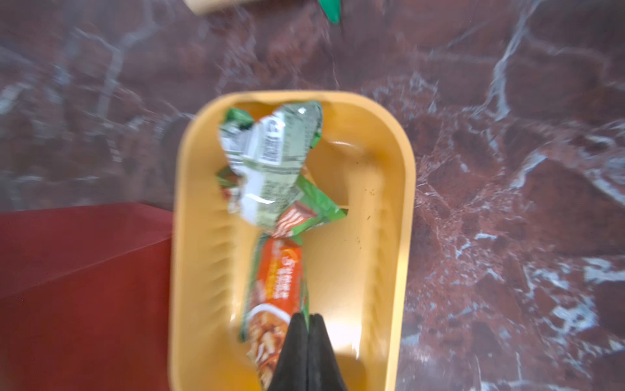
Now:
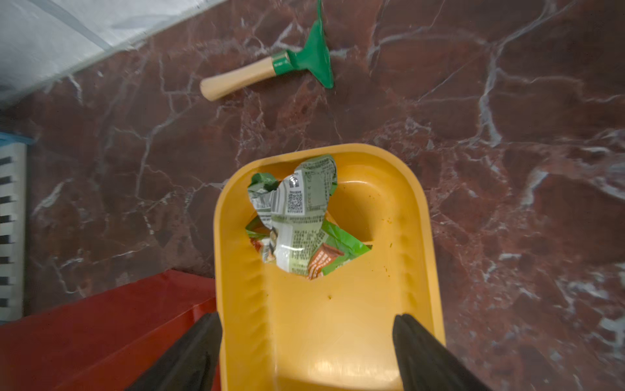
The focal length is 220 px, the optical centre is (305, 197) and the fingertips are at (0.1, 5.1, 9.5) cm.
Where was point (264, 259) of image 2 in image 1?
[232, 209]
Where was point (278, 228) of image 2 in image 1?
[247, 174]
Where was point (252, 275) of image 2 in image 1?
[220, 224]
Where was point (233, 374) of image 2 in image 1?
[186, 318]
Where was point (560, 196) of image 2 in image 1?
[551, 184]
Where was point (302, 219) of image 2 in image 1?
[276, 169]
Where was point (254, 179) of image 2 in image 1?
[227, 114]
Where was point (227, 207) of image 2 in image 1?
[198, 143]
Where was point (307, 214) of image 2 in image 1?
[282, 165]
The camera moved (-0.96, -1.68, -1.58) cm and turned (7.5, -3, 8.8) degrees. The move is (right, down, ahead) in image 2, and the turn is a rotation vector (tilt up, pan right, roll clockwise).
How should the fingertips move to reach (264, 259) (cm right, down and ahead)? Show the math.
Match in image 1: (232, 209)
Lens distortion: small, but non-square pixels can throw off triangulation
Estimated depth ≈ 18.3 cm
Right of the camera ≈ -3.4 cm
Down from the camera ≈ 4.9 cm
Offset = (right, down, depth) - fingertips = (-3.4, 4.9, 18.3) - (0.1, 5.1, 9.5) = (-3.5, -0.2, 8.8) cm
Between the fingers? no
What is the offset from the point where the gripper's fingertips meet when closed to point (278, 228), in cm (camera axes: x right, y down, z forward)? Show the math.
Match in image 1: (247, 174)
Lens distortion: small, but non-square pixels can throw off triangulation
Estimated depth ≈ 15.0 cm
Right of the camera = (x - centre x) × depth / focal length = (278 - 305) × 15.0 / 220 = -1.8 cm
Down from the camera = (y - centre y) × depth / focal length = (228 - 197) × 15.0 / 220 = 2.1 cm
Offset = (right, down, depth) - fingertips = (-1.8, 2.1, 15.0) - (0.1, 5.1, 9.5) = (-1.9, -3.0, 5.5) cm
Between the fingers? no
